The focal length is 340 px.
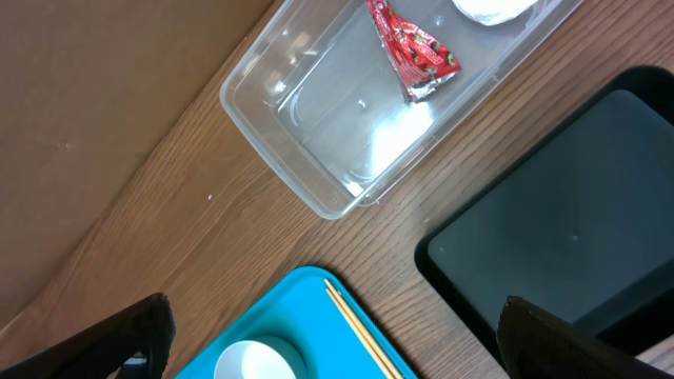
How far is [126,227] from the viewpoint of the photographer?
0.537 m

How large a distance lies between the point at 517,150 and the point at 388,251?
181 mm

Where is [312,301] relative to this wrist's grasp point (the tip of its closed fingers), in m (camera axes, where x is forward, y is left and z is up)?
(0.342, 0.028, -0.110)

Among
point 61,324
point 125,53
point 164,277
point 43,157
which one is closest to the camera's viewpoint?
point 125,53

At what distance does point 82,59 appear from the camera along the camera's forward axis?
0.333 m

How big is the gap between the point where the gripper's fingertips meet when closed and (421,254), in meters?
0.318

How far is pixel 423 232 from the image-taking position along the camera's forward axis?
395 mm

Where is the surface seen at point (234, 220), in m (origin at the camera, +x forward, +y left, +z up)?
(0.475, 0.138, -0.045)

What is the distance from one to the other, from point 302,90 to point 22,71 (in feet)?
0.902

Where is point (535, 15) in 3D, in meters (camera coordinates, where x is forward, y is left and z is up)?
(0.342, -0.204, 0.175)

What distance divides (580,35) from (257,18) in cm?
37.4

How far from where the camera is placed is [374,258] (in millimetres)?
413

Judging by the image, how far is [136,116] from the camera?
438 millimetres

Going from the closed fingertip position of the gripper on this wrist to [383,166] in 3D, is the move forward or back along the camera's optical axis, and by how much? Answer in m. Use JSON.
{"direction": "forward", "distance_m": 0.313}

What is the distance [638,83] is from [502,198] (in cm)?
16.3

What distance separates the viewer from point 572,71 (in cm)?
34.5

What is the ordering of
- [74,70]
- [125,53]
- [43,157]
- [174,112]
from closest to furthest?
[74,70] → [125,53] → [43,157] → [174,112]

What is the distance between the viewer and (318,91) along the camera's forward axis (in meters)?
0.430

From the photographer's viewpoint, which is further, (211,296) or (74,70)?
(211,296)

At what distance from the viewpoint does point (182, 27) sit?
384mm

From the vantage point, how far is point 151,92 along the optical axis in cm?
42.4

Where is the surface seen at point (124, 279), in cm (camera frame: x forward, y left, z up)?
(54.2, 33.5, -14.6)

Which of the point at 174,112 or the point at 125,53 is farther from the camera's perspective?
the point at 174,112

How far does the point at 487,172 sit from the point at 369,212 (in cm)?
14.0

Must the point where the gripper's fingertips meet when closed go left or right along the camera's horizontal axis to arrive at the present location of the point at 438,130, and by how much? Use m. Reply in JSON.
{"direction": "right", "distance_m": 0.108}

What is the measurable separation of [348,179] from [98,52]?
0.966ft
